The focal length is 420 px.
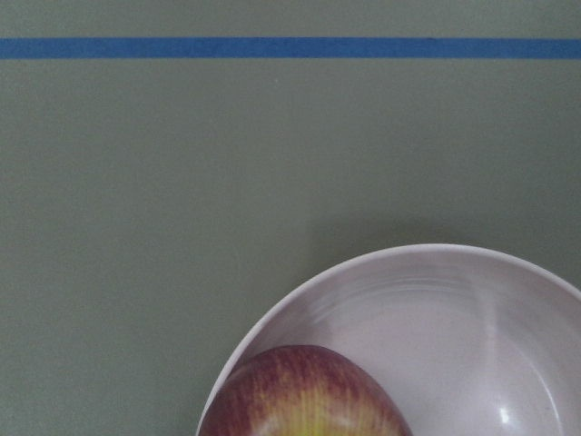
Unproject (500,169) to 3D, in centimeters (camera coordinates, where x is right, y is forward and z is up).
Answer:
(10.0, 20.1, 2.4)

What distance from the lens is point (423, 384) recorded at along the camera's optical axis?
7.62 inches

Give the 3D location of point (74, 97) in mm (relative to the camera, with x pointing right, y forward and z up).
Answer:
(-100, 196, 57)

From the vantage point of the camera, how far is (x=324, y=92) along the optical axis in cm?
19.9

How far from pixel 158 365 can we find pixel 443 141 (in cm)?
17.0

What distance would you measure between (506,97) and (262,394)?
174 mm

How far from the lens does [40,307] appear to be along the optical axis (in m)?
0.19

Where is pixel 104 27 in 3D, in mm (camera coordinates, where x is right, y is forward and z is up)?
(-87, 197, 90)

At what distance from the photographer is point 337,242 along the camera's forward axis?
0.649 ft

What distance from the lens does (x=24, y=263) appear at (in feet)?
0.63

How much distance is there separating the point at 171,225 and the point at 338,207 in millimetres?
78

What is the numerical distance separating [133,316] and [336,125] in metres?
0.13

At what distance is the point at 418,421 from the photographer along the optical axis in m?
0.19

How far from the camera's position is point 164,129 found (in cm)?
19.7

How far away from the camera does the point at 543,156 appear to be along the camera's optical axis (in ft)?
0.66

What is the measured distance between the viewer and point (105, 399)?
193 millimetres

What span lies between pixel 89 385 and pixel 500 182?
214 millimetres

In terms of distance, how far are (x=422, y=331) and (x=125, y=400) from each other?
0.14 meters
